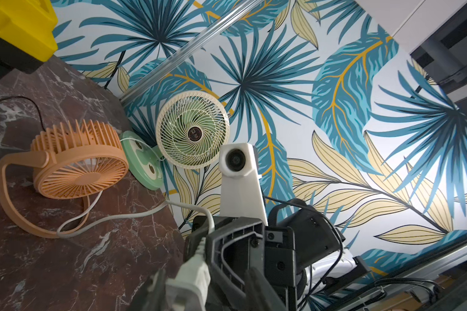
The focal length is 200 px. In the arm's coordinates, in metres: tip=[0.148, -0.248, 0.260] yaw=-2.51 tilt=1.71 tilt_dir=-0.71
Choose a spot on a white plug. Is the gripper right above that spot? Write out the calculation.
White plug: at (191, 289)
Spot straight below the gripper: (190, 283)
Error right in the picture ~ 0.002 m
Error up in the picture ~ -0.003 m
Picture right, in the arm's axes = (cos(yaw), sin(yaw)) = (cos(-2.51), sin(-2.51)) = (-0.807, -0.590)
Picture up, in the arm's axes = (-sin(yaw), cos(yaw)) = (0.590, -0.807)
Move = error right * picture right + error up * picture up = 0.002 * (-0.807, -0.590) + (-0.003) * (0.590, -0.807) = (-0.003, 0.001) m
New position = tip + move = (0.148, -0.248) + (-0.003, 0.001) = (0.145, -0.247) m
Length of the move = sqrt((-0.003)**2 + 0.001**2) = 0.003 m
Lined up (within 0.02 m)? 0.003 < 0.02, so yes
